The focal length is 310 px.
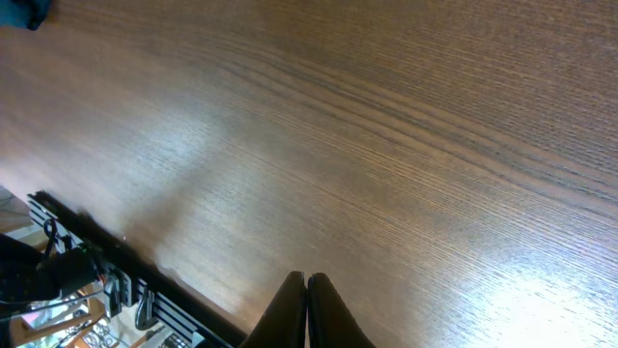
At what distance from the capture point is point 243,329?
0.411 meters

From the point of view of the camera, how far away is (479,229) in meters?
0.240

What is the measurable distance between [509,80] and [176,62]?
1.021ft

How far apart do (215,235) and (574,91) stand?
36.1 cm

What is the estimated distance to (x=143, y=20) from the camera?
344mm

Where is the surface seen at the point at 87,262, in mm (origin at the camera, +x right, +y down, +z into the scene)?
(-339, 138, 481)

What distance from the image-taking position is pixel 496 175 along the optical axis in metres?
0.225

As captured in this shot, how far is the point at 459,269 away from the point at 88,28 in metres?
0.497

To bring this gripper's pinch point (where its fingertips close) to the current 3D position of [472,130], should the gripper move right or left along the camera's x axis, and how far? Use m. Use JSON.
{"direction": "right", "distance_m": 0.120}

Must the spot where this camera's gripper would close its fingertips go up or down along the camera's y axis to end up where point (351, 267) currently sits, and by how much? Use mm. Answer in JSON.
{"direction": "down", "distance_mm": 57}

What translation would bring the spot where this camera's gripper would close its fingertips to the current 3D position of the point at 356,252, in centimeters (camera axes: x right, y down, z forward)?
(4.8, 4.1, 20.3)

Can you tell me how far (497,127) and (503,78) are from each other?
32mm

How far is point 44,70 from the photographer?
0.465 m

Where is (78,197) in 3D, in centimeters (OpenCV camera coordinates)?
(-38.4, 4.2, 52.3)

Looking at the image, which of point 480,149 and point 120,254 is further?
point 120,254

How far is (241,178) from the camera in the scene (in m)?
0.339

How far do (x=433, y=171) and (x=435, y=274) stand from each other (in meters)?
0.091

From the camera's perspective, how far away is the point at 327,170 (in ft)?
0.944

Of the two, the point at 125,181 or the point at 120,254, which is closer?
the point at 125,181

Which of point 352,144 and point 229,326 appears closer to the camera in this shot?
point 352,144

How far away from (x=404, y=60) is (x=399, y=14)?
1.28 inches

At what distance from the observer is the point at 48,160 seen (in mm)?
539

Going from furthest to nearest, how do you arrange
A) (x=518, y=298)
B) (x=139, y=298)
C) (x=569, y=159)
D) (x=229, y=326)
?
(x=139, y=298), (x=229, y=326), (x=518, y=298), (x=569, y=159)

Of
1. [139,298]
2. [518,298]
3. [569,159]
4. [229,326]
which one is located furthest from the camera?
[139,298]

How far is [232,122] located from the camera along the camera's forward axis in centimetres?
32.5

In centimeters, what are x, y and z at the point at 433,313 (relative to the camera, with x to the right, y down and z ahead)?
(11.3, 12.6, 27.8)

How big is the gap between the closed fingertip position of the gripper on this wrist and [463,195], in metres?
0.189
